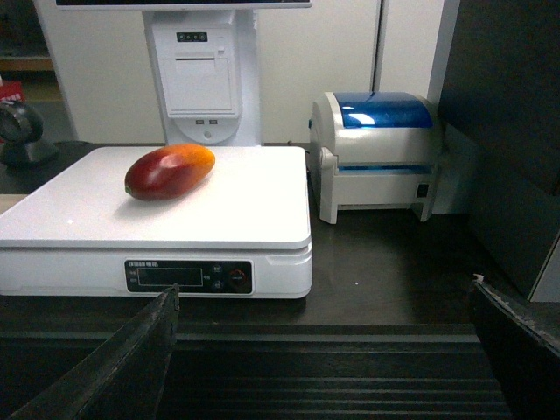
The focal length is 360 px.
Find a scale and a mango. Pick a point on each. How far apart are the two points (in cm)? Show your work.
Scale: pixel (203, 254), depth: about 35.9 cm
Mango: pixel (171, 170), depth: about 39.6 cm
Offset across the image: about 10.0 cm
Depth offset = 39.6 - 35.9 = 3.7 cm
Straight-line distance = sqrt(offset across the image^2 + depth offset^2) = sqrt(10.0^2 + 3.7^2) = 10.7 cm
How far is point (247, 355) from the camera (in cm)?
38.3
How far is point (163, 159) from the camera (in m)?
0.397
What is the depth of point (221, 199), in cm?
42.4
